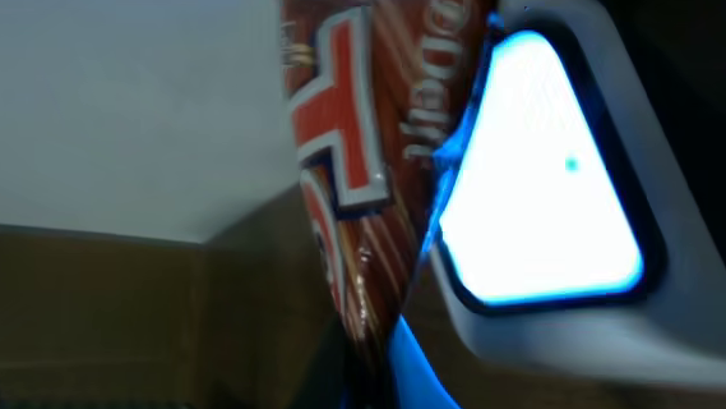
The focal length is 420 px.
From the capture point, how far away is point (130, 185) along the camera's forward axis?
487 millimetres

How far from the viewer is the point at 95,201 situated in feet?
1.85

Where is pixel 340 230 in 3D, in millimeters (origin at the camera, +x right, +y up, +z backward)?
(-4, -5, -76)

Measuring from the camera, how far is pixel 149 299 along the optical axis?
76.5cm

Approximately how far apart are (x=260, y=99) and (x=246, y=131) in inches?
2.21

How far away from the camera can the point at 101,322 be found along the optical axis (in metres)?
0.72

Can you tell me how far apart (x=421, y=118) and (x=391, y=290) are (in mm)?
31

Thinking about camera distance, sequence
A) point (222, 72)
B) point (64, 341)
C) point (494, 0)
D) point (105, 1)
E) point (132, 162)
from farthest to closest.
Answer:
point (64, 341) → point (132, 162) → point (222, 72) → point (105, 1) → point (494, 0)

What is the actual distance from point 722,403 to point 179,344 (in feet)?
2.64

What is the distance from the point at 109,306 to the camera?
0.73 m

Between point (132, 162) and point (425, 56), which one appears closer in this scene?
point (425, 56)

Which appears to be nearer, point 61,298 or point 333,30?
point 333,30

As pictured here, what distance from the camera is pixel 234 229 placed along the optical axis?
2.114 feet

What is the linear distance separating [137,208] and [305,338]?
36.6cm

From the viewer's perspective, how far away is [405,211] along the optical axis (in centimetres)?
7.4

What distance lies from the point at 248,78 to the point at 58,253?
0.67 metres

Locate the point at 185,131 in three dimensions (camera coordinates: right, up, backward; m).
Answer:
(-0.146, 0.061, -0.337)

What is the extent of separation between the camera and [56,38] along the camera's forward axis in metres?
0.22

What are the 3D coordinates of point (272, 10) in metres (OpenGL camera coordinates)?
(-0.045, 0.096, -0.201)

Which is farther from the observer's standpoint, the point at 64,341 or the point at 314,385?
the point at 64,341

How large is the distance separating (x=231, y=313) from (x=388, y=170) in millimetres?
569

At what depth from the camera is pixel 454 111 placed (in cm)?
6.9

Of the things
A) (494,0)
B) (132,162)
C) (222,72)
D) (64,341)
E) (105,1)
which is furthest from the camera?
(64,341)
